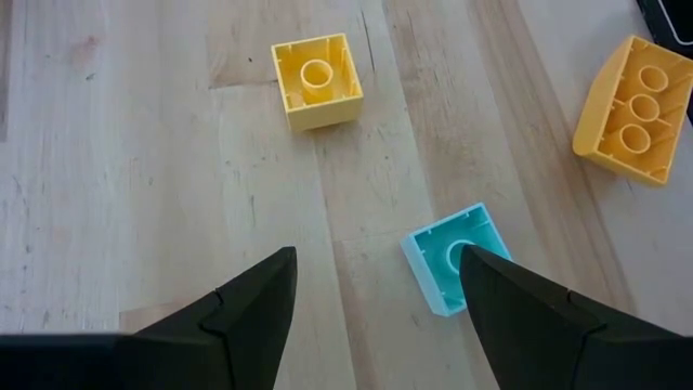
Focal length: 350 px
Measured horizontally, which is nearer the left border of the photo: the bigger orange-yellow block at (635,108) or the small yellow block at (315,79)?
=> the small yellow block
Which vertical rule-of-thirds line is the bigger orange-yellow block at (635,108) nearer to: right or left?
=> right
